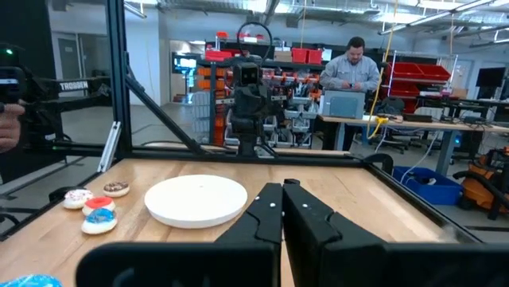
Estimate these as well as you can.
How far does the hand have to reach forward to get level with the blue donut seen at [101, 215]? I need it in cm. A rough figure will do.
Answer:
about 25 centimetres
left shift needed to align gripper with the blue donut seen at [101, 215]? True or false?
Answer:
true
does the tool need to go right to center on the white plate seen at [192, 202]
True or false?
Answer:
false
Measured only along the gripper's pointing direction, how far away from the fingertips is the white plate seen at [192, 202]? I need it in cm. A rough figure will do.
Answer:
about 33 centimetres
